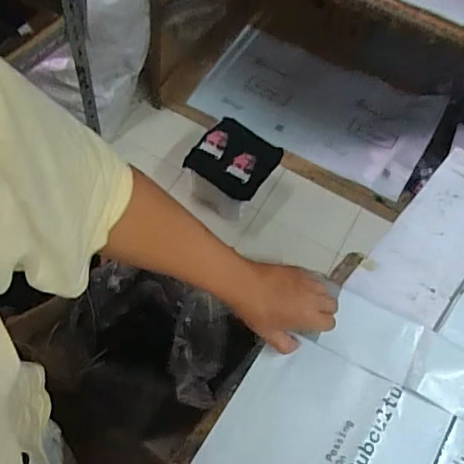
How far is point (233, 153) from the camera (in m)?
1.523
